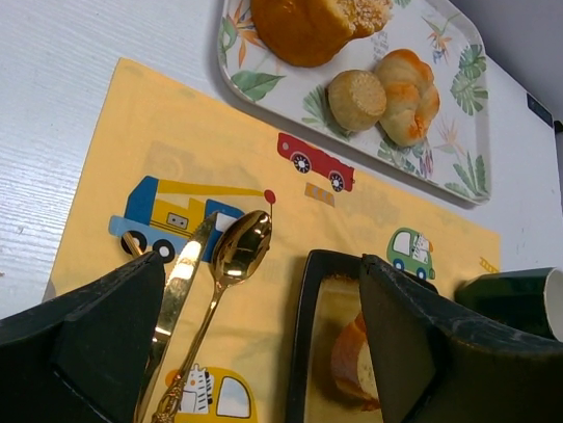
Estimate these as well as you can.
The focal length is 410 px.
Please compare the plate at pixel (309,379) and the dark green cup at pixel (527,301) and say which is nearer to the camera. the plate
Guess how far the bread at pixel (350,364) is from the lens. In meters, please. 0.33m.
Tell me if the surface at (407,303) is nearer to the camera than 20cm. yes
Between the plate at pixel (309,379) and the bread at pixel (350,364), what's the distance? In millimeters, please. It's about 40mm.
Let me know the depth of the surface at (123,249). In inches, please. Somewhere near 11in.
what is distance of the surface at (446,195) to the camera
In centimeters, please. About 55cm.
